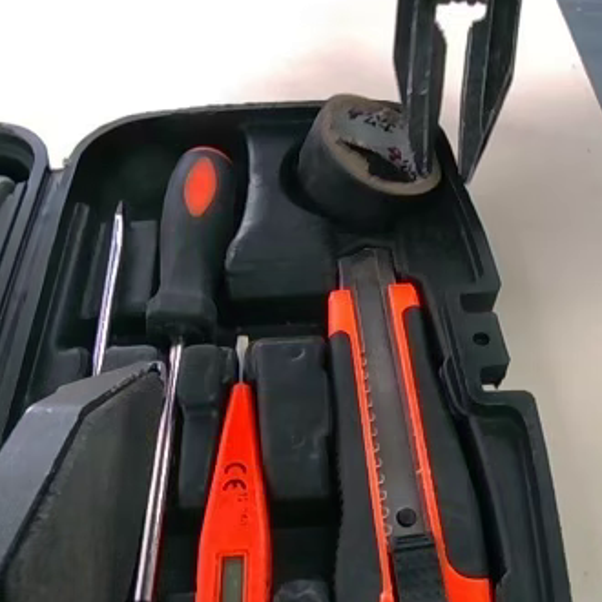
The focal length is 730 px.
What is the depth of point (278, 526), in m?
0.189
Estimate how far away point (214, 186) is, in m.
0.253
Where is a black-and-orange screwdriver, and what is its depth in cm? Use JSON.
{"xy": [197, 219], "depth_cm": 24.1}
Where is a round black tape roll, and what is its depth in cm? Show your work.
Pixel: (360, 179)
Opposite edges: (321, 112), (399, 216)
Size in pixels = sqrt((399 - 321)**2 + (216 - 112)**2) = 130 px
Actual size ~ 4.4 cm
Depth = focal length * actual size / size in pixels = 730 * 4.4 / 130 = 24.7 cm
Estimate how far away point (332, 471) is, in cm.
19.1
